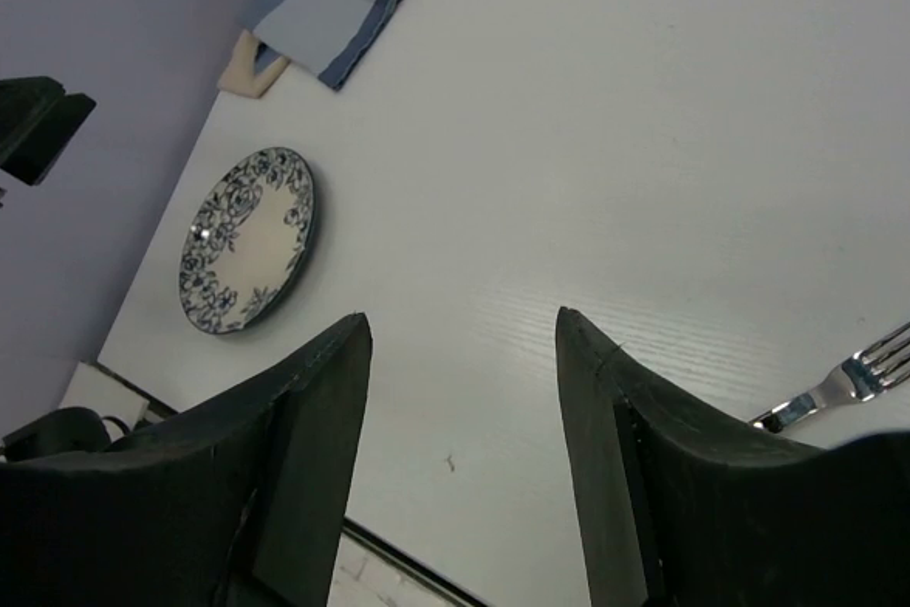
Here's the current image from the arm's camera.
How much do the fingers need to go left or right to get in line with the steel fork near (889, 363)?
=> Right 8.9 in
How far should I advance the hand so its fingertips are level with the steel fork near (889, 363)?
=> 3.1 in
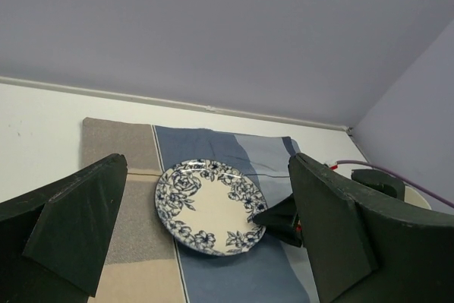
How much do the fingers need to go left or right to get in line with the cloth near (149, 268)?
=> Left 3.9 in
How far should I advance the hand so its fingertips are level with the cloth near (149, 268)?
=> 1.2 in
